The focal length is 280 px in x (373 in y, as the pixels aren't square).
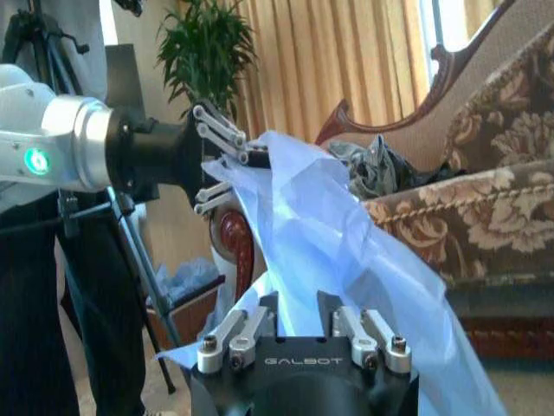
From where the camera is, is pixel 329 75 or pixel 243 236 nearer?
pixel 243 236

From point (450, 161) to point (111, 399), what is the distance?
1.513 metres

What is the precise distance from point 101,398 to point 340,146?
1.451 metres

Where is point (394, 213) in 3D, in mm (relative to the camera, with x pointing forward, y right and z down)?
(864, 351, 0)

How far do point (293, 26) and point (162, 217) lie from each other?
177.4 cm

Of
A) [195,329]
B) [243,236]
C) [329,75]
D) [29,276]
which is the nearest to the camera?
[29,276]

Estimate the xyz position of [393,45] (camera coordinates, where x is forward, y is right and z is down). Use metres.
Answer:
(2.123, 0.858, -0.955)

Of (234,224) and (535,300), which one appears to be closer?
(535,300)

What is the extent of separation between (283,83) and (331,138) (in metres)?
0.969

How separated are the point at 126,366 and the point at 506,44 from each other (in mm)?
1982

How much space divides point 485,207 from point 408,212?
0.189 meters

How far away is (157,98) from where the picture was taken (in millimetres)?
2614

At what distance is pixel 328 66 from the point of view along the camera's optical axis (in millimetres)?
2413

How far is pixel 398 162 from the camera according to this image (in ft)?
4.576

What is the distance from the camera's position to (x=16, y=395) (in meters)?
0.658

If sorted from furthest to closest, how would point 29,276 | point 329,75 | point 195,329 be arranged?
point 329,75, point 195,329, point 29,276

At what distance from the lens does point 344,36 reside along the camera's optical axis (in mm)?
2302

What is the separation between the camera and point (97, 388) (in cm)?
89.2

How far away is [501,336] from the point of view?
791 mm

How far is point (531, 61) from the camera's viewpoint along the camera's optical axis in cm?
117.9

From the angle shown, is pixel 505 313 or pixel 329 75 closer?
pixel 505 313

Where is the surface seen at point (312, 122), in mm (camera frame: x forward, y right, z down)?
(2580, 301, -625)

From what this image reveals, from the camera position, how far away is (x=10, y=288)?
0.647 meters
